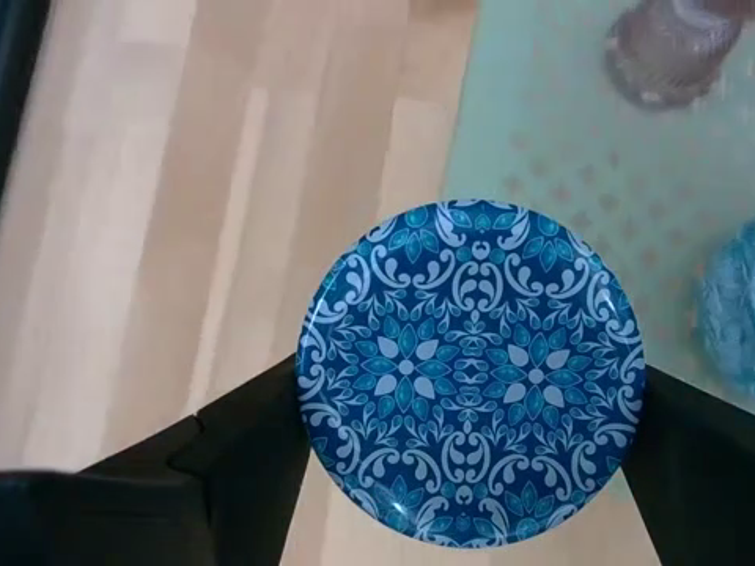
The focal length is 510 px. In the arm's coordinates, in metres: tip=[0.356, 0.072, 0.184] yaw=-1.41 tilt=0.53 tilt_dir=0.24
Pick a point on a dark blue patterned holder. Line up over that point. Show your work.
Dark blue patterned holder: at (472, 367)
Spot straight below the gripper: (458, 377)
Error right in the image ≈ 0.001 m
Error up in the image ≈ 0.001 m
Image right, in the arm's axes = (cos(yaw), sin(yaw)) = (cos(-1.41), sin(-1.41)) = (0.160, -0.987)
Image up, in the arm's axes = (-sin(yaw), cos(yaw)) = (0.987, 0.160)
Move = error right · image right + error up · image up = 0.001 · (0.160, -0.987) + 0.001 · (0.987, 0.160) = (0.001, -0.001) m
New position = tip + move = (0.356, 0.072) + (0.001, -0.001) = (0.357, 0.071) m
Length of the move = √(0.001² + (-0.001)²) = 0.001 m
Already lined up (within 0.02 m)? 0.001 < 0.02, so yes
